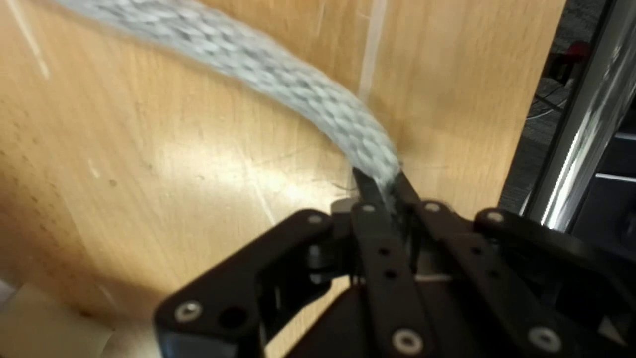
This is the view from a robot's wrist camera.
**Check the photo: how much farther is the spot at pixel (x=27, y=60) than the spot at pixel (x=465, y=258)?
1: 1.4 centimeters
2: 2.4 centimeters
3: 4.1 centimeters**
3: 4.1 centimeters

**depth from camera for the spot at pixel (x=291, y=151)
1: 15.8 centimeters
2: 28.7 centimeters
3: 52.1 centimeters**
1: 15.8 centimeters

**Depth estimate for the spot at pixel (x=137, y=39), please.
1: 13.2 centimeters
2: 25.6 centimeters**
1: 13.2 centimeters

**Calculate the distance from the spot at pixel (x=465, y=258) to the spot at pixel (x=79, y=95).
1: 14.9 centimeters
2: 7.5 centimeters**
1: 14.9 centimeters

**what is distance of the spot at pixel (x=420, y=255) to the camera
1: 26.4 centimeters
2: 12.9 centimeters
3: 9.0 centimeters
4: 18.5 centimeters**
2: 12.9 centimeters

**does the spot at pixel (x=79, y=95) sit further than 6.4 centimeters away from the lens
1: No
2: Yes**
2: Yes

